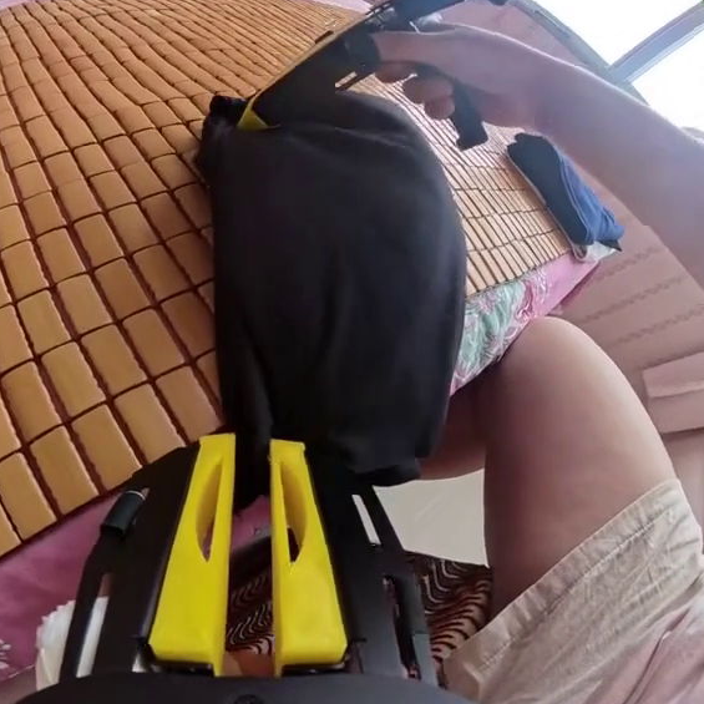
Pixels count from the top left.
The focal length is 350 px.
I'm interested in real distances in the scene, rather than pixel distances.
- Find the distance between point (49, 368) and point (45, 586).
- 114 millimetres.
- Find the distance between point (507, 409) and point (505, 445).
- 39 millimetres.
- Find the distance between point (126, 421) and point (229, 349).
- 66 millimetres.
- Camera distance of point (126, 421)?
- 145 millimetres.
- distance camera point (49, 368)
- 134 millimetres.
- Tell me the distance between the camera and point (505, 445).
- 340 millimetres.
